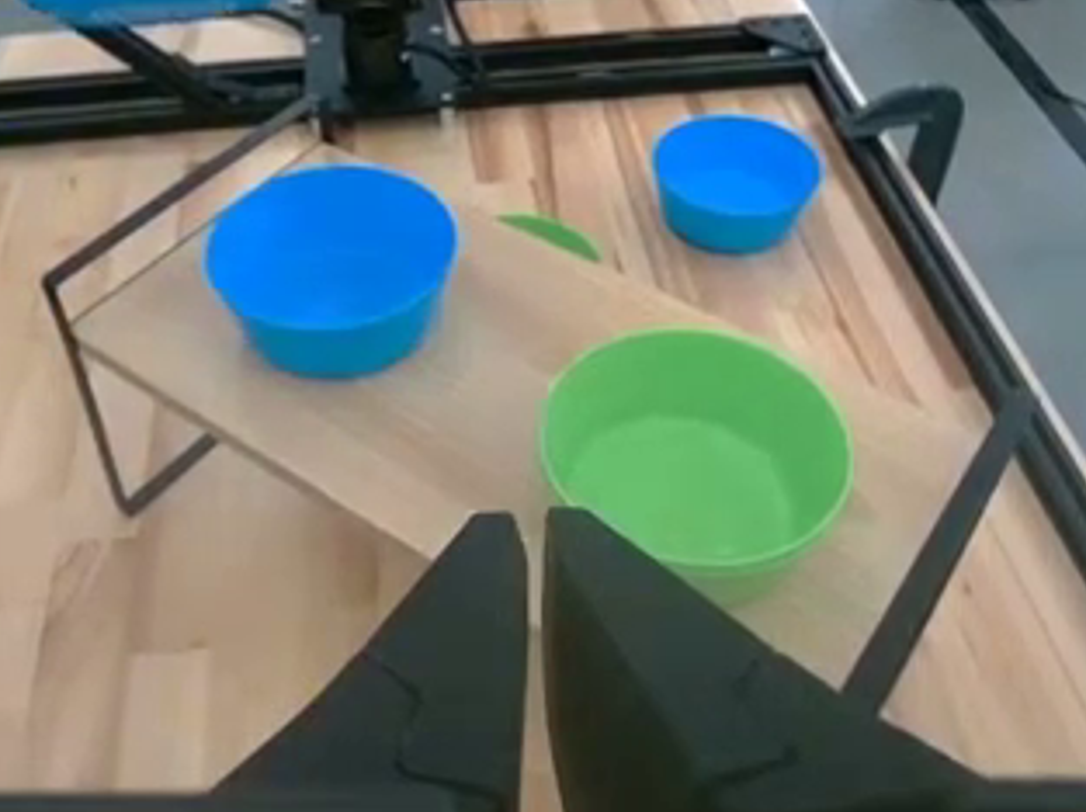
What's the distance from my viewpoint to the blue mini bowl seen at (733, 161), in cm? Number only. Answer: 84
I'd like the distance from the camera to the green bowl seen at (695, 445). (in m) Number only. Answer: 0.47
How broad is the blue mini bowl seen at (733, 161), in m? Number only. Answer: 0.11
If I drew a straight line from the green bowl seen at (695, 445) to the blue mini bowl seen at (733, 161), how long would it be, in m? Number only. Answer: 0.42
